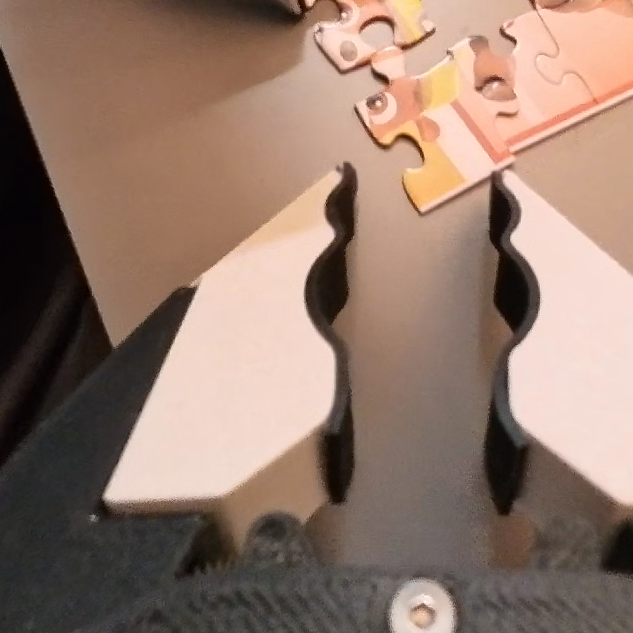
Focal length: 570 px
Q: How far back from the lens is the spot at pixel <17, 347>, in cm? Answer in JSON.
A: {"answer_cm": 23.9}
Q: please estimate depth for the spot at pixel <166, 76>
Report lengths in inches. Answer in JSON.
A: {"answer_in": 6.6}
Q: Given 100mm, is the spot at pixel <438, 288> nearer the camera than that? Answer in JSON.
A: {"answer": false}
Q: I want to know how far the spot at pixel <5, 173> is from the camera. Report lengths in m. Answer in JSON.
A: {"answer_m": 0.216}
